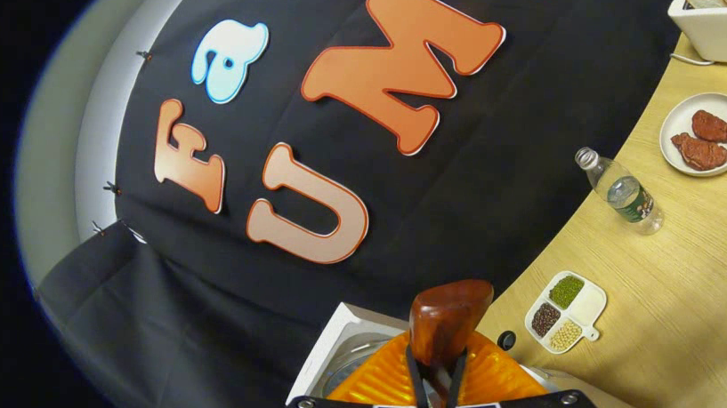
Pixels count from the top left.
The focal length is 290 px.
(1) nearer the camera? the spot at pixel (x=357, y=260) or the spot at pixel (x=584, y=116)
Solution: The spot at pixel (x=584, y=116)
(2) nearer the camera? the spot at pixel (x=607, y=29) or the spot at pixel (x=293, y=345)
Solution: The spot at pixel (x=607, y=29)
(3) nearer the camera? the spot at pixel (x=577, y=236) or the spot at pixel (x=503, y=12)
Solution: The spot at pixel (x=503, y=12)
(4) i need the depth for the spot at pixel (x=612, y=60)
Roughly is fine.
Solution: 39 centimetres
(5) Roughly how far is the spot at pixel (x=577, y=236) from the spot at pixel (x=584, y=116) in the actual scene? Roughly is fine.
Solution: 33 centimetres
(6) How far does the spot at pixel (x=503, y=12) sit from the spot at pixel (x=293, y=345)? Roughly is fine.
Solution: 112 centimetres
